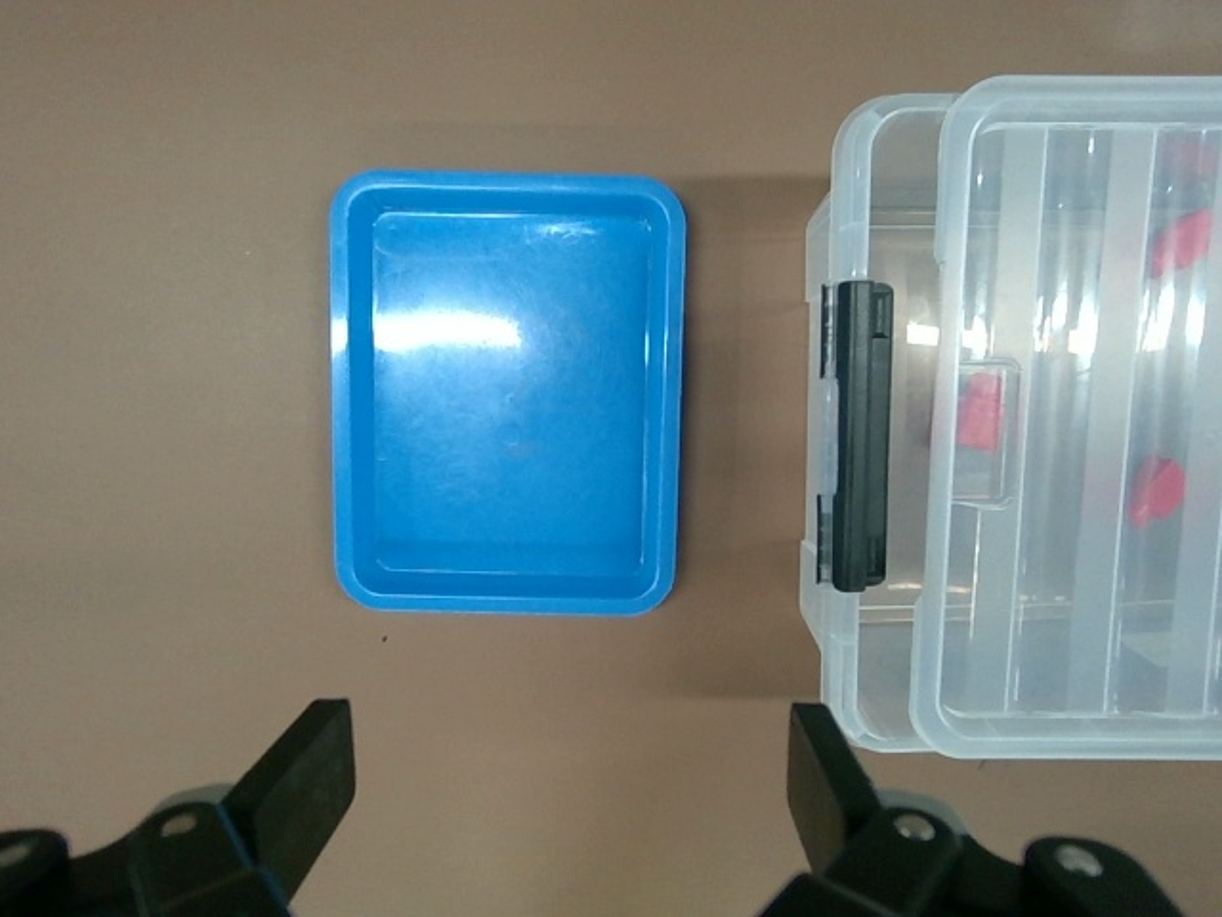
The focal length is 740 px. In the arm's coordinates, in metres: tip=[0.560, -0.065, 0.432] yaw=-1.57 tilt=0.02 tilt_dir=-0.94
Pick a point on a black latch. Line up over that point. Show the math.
Black latch: at (856, 436)
Going straight down, the gripper lands at: (595, 504)
Gap right in the image ~ 0.149 m
Gap up in the image ~ 0.057 m
Image right, in the arm's axes = (cos(yaw), sin(yaw)) = (cos(-1.57), sin(-1.57)) = (0.001, -1.000)
Image up, in the arm's axes = (-sin(yaw), cos(yaw)) = (1.000, 0.001)
Move = gap right * image right + gap up * image up = 0.149 * (0.001, -1.000) + 0.057 * (1.000, 0.001) = (0.057, -0.149) m
New position = tip + move = (0.560, -0.065) + (0.057, -0.149) = (0.617, -0.214) m
Length of the move = sqrt(0.057**2 + (-0.149)**2) = 0.160 m
Already lined up (within 0.02 m)? 0.160 >= 0.02, so no
